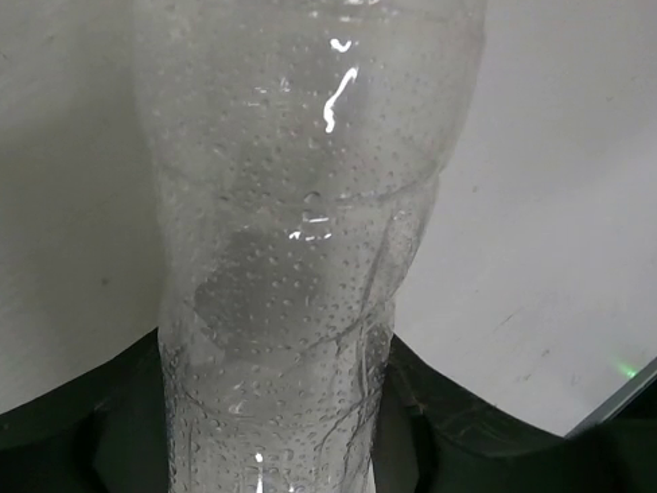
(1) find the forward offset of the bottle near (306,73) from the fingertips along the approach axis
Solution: 0.027 m.
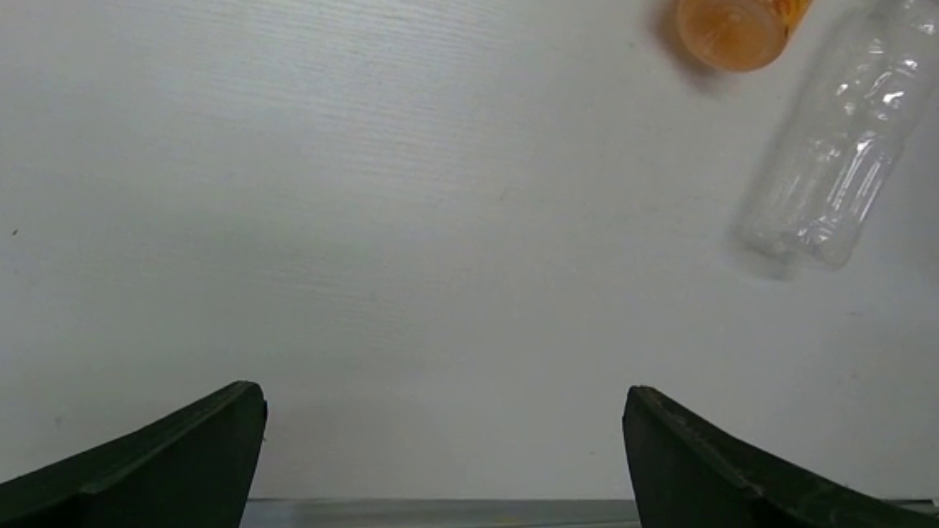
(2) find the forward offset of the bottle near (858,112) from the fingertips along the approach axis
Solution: 0.282 m.
